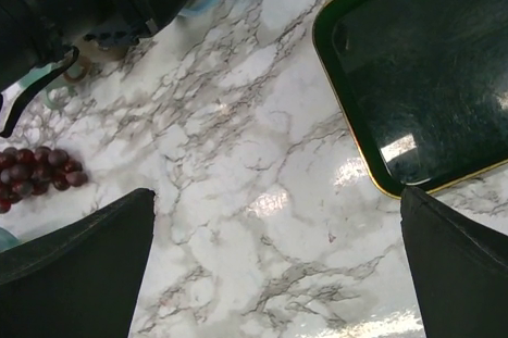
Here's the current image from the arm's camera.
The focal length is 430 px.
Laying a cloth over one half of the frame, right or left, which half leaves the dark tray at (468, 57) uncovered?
left
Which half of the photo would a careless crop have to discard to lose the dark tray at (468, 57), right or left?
right
